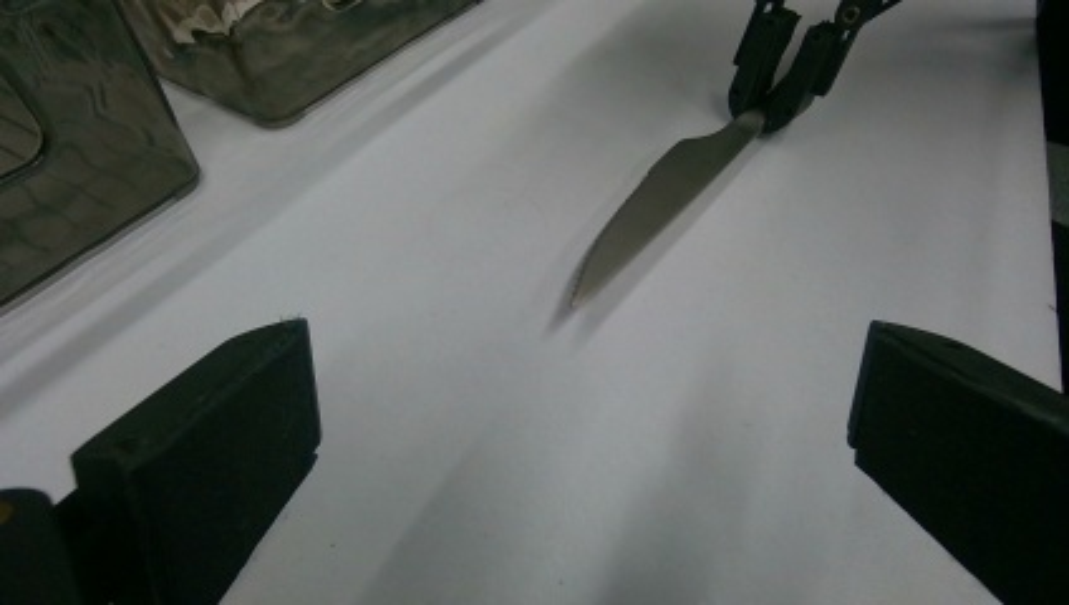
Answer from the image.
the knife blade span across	18mm
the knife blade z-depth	207mm
